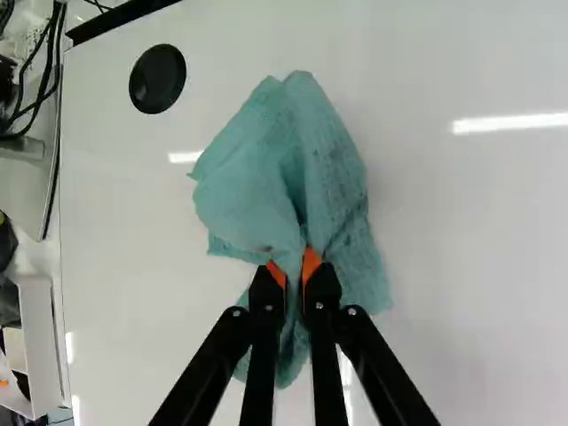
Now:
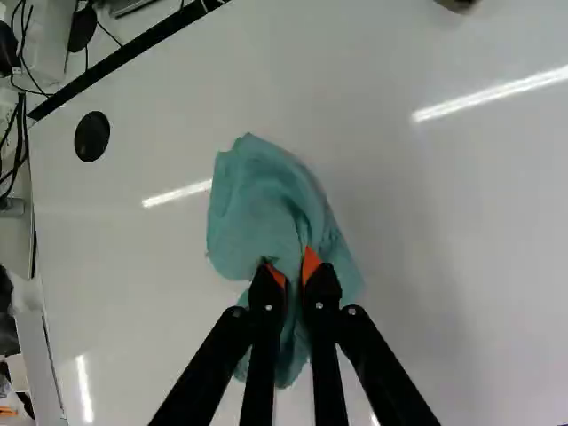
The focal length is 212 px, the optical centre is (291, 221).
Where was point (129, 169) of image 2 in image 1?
[207, 136]
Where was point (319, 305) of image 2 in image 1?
on the gripper
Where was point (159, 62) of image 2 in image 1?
out of view
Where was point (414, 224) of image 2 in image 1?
out of view
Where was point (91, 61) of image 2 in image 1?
out of view
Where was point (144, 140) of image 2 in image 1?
[237, 100]
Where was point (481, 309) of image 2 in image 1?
out of view
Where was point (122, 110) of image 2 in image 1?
[209, 50]
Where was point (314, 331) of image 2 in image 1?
on the gripper
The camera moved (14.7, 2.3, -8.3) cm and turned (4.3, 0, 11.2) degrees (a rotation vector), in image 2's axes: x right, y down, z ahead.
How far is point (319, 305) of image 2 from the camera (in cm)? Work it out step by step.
Same point in image 1: it moves with the camera, so can't triangulate
Estimated depth ≈ 12.5 cm
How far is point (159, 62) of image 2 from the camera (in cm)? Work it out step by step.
Same point in image 1: out of view, so can't triangulate
Estimated depth ≈ 32.8 cm
